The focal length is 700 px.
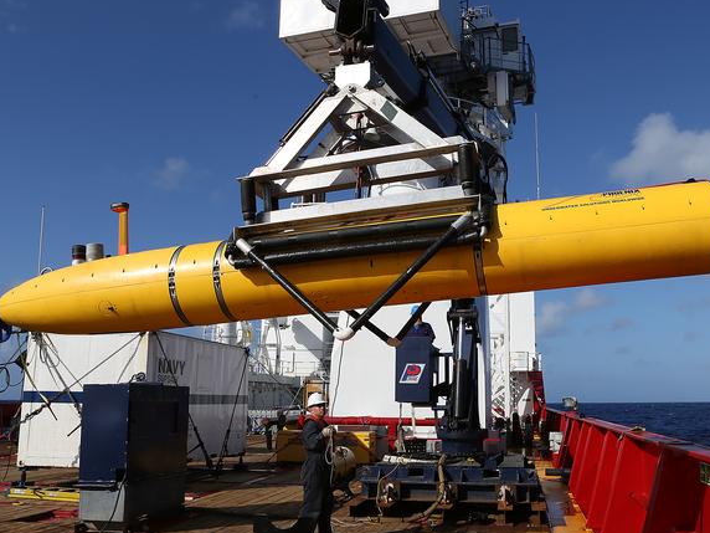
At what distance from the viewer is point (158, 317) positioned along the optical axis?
734 centimetres

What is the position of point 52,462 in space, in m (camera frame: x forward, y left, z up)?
(13.10, 5.54, -3.59)

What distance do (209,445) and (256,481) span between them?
8.63 ft

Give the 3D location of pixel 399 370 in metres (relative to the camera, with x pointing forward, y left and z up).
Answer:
(10.13, -0.64, -1.50)

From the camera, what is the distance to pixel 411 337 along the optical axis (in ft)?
33.1

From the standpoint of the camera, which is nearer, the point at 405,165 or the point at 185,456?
the point at 405,165

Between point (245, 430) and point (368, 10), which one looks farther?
point (245, 430)

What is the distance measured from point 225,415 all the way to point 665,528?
1178 cm

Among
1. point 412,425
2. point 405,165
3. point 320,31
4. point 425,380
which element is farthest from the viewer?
point 320,31

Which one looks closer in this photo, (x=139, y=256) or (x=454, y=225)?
(x=454, y=225)

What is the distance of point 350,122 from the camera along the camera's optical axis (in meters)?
7.11

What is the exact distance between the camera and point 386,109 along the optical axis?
6.44 metres

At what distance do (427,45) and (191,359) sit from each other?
39.7ft

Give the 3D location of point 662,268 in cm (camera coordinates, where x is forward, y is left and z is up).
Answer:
(585, -259, -2)

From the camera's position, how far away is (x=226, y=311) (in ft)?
23.3

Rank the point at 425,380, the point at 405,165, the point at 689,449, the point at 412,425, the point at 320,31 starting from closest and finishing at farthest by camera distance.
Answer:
the point at 689,449 → the point at 405,165 → the point at 425,380 → the point at 412,425 → the point at 320,31

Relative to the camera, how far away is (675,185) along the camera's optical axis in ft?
19.4

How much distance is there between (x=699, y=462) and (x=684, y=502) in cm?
42

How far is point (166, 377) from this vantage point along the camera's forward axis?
46.3ft

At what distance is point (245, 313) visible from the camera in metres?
7.14

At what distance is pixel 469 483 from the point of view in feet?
30.3

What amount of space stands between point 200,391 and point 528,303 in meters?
17.6

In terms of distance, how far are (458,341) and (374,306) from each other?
4781mm
